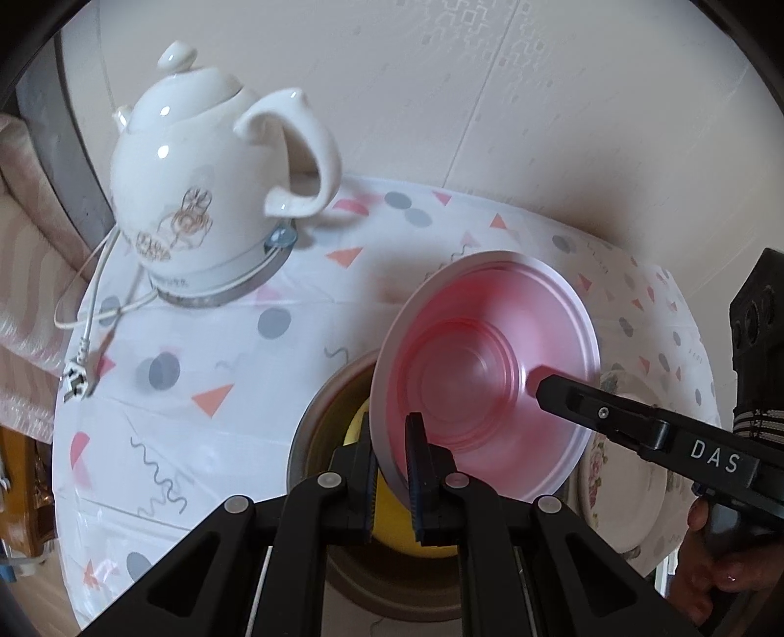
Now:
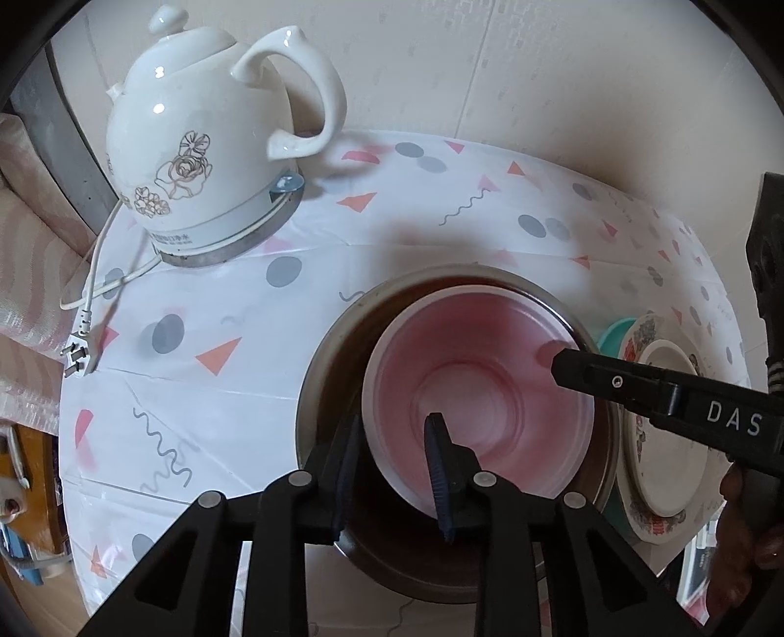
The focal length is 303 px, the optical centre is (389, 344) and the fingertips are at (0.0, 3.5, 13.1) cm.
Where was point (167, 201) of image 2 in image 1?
[168, 250]
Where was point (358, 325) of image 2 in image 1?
[344, 386]
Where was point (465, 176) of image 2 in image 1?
[448, 231]
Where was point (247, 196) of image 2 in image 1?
[243, 249]
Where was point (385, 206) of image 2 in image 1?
[370, 262]
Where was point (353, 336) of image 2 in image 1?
[338, 396]
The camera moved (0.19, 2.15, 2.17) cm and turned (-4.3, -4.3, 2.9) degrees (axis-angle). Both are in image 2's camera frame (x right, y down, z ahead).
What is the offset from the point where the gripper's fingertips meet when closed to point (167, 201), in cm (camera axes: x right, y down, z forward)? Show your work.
In image 1: (168, 250)
Lens distortion: too large to triangulate
Depth by eye: about 12.8 cm
Right of the camera: about -13.0 cm
Down from the camera: about -8.4 cm
Offset = (right, down, depth) - fingertips = (-13.0, -8.4, 12.8) - (0.0, 3.5, 13.1) = (-13.0, -11.9, -0.3) cm
Would closing now pinch that exact spot? no
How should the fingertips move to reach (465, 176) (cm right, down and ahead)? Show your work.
In image 1: (448, 231)
Lens distortion: too large to triangulate
Depth by eye: about 24.7 cm
Right of the camera: about 7.2 cm
Down from the camera: about -15.8 cm
Offset = (right, down, depth) - fingertips = (7.2, -15.8, 24.7) - (0.0, 3.5, 13.1) = (7.2, -19.3, 11.6) cm
Would closing now pinch that exact spot? no
